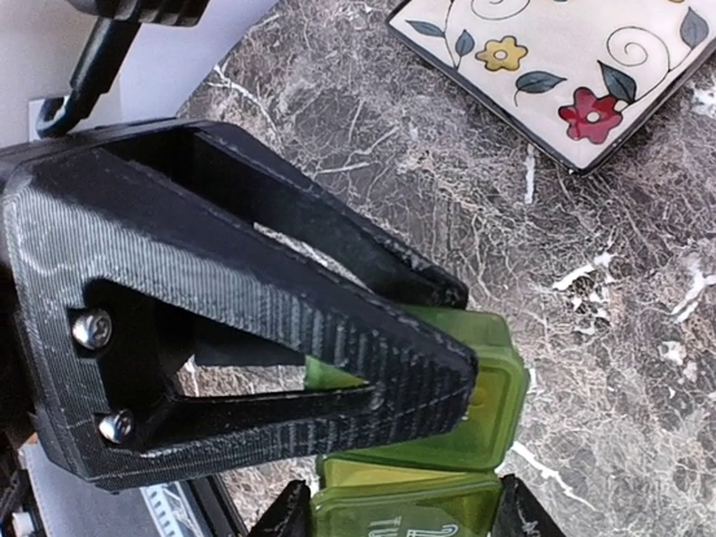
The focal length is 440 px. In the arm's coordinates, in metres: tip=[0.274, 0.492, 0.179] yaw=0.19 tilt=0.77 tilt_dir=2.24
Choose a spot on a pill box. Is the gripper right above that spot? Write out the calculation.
Pill box: pixel (414, 522)
Where the gripper would land: (403, 500)
Gap right in the picture ~ 0.007 m
Gap up in the picture ~ -0.002 m
Picture right, in the arm's axes = (cos(yaw), sin(yaw)) = (cos(0.19), sin(0.19)) = (0.982, 0.189)
Picture up, in the arm's axes = (-sin(yaw), cos(yaw)) = (-0.189, 0.982)
Move = gap right * picture right + gap up * picture up = 0.007 * (0.982, 0.189) + (-0.002) * (-0.189, 0.982) = (0.007, -0.001) m
Goal = tip + move = (0.274, 0.492) + (0.007, -0.001) = (0.281, 0.491) m
Length of the move = sqrt(0.007**2 + (-0.001)**2) = 0.007 m
Lined up (within 0.02 m)? 0.007 < 0.02, so yes
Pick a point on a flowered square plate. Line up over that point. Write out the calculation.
Flowered square plate: pixel (583, 56)
Where the gripper would land: (403, 500)
Gap right in the picture ~ 0.061 m
Gap up in the picture ~ 0.224 m
Picture right, in the arm's axes = (cos(yaw), sin(yaw)) = (cos(0.19), sin(0.19)) = (0.982, 0.189)
Picture up, in the arm's axes = (-sin(yaw), cos(yaw)) = (-0.189, 0.982)
Move = gap right * picture right + gap up * picture up = 0.061 * (0.982, 0.189) + 0.224 * (-0.189, 0.982) = (0.018, 0.231) m
Goal = tip + move = (0.274, 0.492) + (0.018, 0.231) = (0.292, 0.723) m
Length of the move = sqrt(0.018**2 + 0.231**2) = 0.232 m
Already lined up (within 0.02 m)? 0.232 >= 0.02, so no
